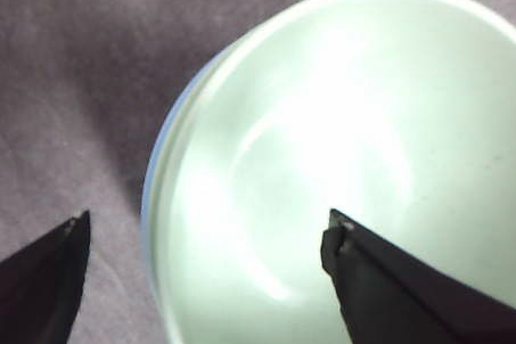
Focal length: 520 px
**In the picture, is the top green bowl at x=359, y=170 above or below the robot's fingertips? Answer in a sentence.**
In the picture, the top green bowl at x=359, y=170 is above the robot's fingertips.

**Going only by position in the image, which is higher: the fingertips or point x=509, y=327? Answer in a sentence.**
The fingertips are higher in the image.

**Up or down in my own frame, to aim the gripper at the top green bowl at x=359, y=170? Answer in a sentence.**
To aim directly at the top green bowl at x=359, y=170, the end effector must shift, in its own frame, down.

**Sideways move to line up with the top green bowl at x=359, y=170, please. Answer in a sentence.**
The left/right displacement of the top green bowl at x=359, y=170 relative to the tool tip is 64 millimeters to the right.

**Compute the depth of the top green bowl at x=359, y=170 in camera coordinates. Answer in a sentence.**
In camera coordinates, the top green bowl at x=359, y=170 has a depth of 221 millimeters.

